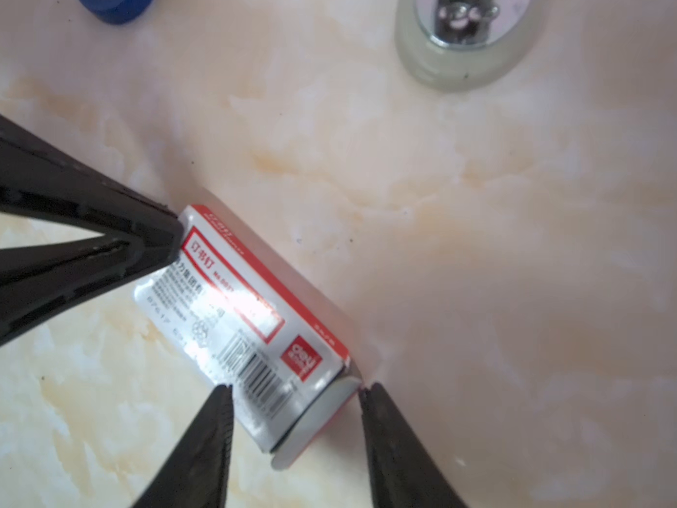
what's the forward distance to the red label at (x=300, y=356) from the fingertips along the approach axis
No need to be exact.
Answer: 1 centimeter
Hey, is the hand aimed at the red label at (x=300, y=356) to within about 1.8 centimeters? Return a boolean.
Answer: True
